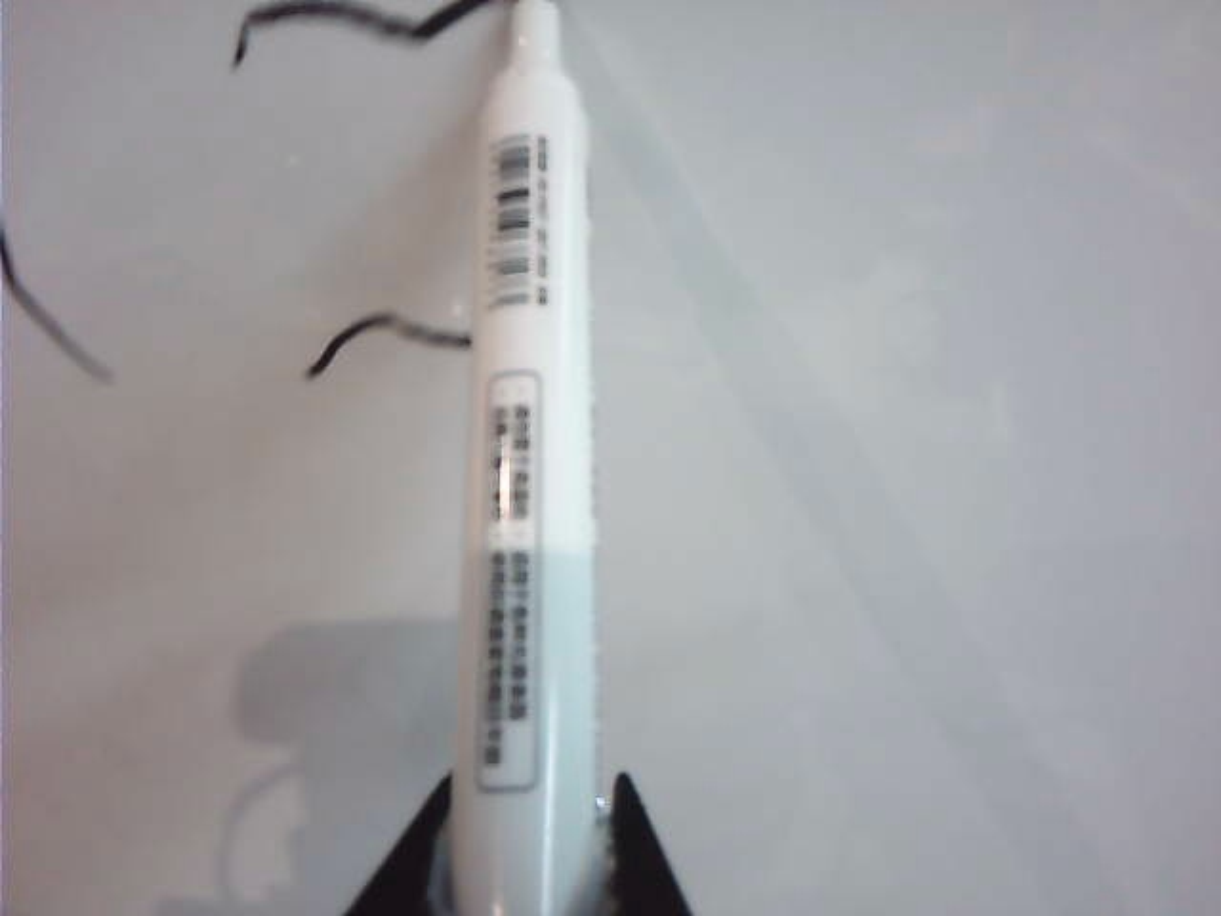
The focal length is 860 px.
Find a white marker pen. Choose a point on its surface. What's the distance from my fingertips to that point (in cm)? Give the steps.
Where the fingertips would meet: pixel (540, 793), depth ≈ 9.6 cm
White marker pen: pixel (527, 850), depth ≈ 8.0 cm
Ahead = object depth - fingertip depth = 8.0 - 9.6 = -1.6 cm
Right of the fingertips ≈ 0.0 cm
Down from the fingertips ≈ -0.1 cm
Total distance = sqrt(ahead^2 + right^2 + down^2) = sqrt((-1.6)^2 + 0.0^2 + (-0.1)^2) = 1.6 cm
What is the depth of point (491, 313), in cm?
10.2
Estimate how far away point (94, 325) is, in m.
0.175
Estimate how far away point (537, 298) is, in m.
0.103
